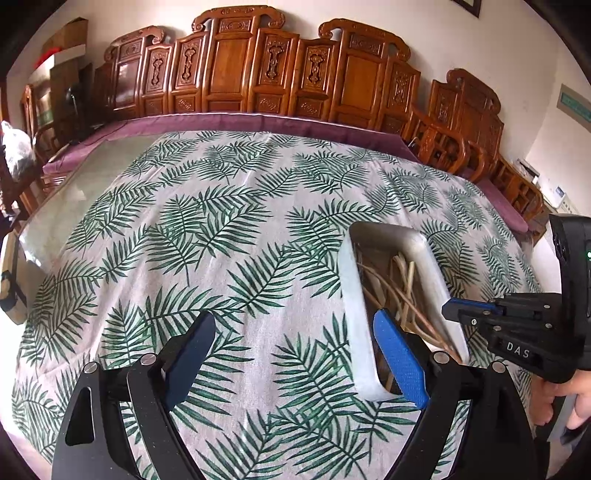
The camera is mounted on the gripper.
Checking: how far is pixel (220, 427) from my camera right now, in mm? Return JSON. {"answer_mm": 154}
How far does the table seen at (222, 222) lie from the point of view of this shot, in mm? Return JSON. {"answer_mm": 321}
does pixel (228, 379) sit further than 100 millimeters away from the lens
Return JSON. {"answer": true}
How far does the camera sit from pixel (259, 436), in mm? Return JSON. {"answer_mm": 155}
